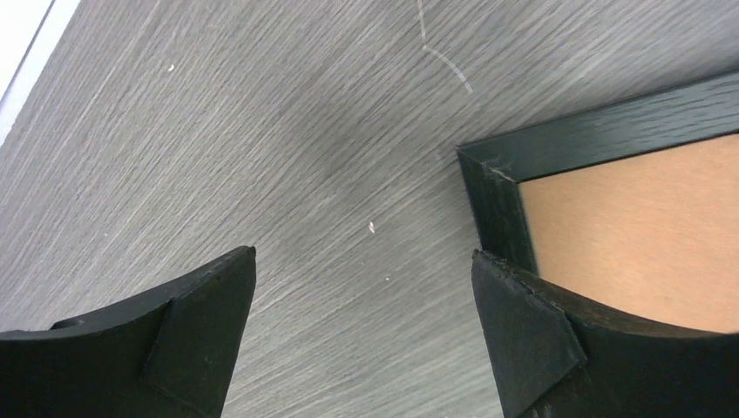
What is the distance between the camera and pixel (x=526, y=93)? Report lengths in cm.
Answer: 15.2 cm
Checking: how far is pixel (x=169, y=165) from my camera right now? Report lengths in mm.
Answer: 227 mm
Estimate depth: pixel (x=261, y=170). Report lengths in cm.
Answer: 20.5 cm
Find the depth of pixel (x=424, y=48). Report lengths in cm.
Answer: 16.1 cm
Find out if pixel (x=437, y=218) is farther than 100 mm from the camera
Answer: yes
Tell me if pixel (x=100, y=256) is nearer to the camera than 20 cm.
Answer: no
